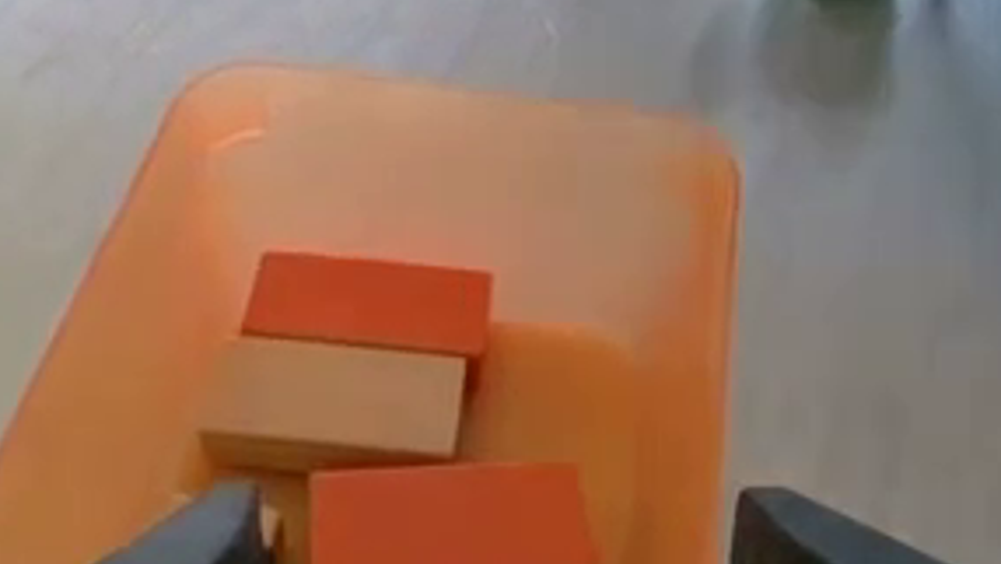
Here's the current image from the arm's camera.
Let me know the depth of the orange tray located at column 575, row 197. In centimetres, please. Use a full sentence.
The orange tray located at column 575, row 197 has a depth from the camera of 26.7 centimetres.

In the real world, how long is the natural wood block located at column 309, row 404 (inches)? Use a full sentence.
Measured end to end, the natural wood block located at column 309, row 404 is approximately 2.3 inches.

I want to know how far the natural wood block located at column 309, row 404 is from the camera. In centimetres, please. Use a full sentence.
The distance between the lens and the natural wood block located at column 309, row 404 is 26.2 centimetres.

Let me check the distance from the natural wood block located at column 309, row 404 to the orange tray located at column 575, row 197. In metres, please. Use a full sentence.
Measured in 3D, the distance from the natural wood block located at column 309, row 404 to the orange tray located at column 575, row 197 is 0.079 metres.

